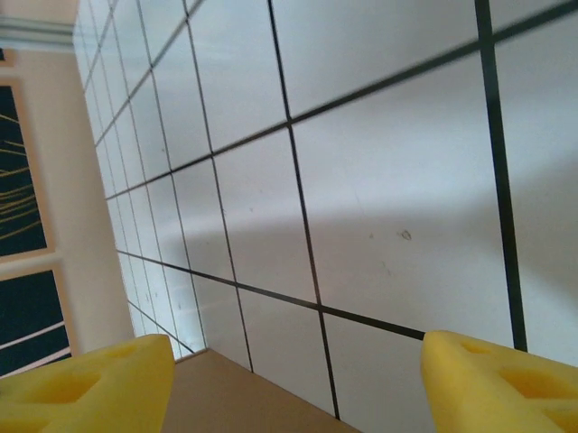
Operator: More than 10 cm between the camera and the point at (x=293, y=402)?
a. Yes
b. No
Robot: a
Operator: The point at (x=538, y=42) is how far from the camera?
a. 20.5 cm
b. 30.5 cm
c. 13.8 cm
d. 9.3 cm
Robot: d
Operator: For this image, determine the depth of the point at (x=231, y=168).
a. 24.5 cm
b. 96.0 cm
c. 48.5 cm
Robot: a
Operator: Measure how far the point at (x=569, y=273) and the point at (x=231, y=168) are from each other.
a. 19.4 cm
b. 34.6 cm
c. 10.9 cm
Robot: a
